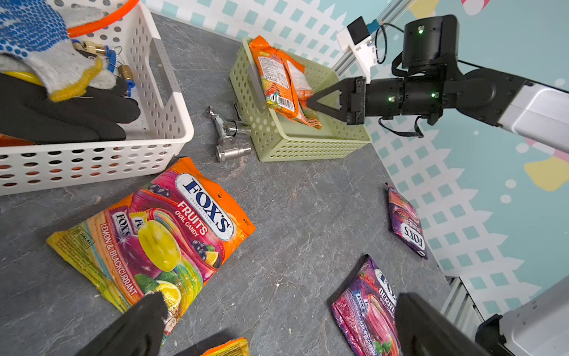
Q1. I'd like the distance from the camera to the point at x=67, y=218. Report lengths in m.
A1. 0.234 m

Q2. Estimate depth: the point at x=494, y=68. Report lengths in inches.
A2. 24.4 in

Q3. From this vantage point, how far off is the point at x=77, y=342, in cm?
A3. 20.3 cm

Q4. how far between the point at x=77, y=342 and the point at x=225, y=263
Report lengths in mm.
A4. 151 mm

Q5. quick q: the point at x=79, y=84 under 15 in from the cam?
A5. yes

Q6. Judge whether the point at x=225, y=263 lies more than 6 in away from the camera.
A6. yes

